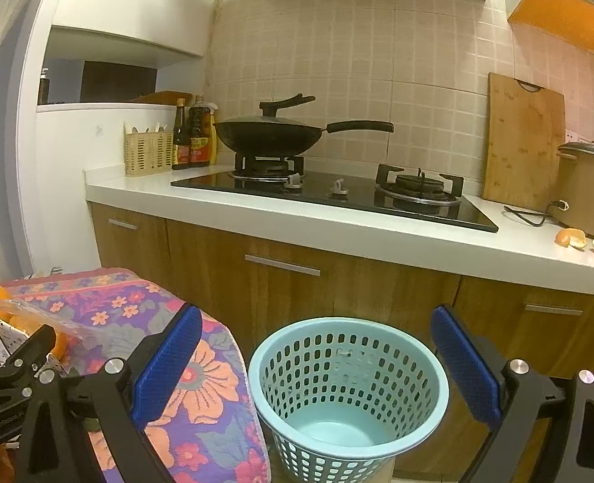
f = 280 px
Input: Depth to the black wok, please. [centimeters] Answer in JSON.
Output: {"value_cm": 65.3}
Input: What's the range from the camera to the surface at x=271, y=232? [centimeters] Answer in JSON.
Output: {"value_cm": 46.5}
Input: At which pixel can you see the gas hob, and how far away, in centimeters? Answer in JSON.
Output: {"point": [334, 194], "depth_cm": 55.6}
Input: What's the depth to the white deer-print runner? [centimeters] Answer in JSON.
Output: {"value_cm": null}
Input: Let me check the distance from the surface at x=391, y=159 to the wooden cutting board seen at x=523, y=139. [centimeters] Answer in JSON.
Output: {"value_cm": 48.1}
Input: Is the gap between the camera and the cream utensil basket smaller than 170 cm? Answer in JSON.
Output: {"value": true}
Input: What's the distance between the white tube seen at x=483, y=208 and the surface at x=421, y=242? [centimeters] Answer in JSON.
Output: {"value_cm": null}
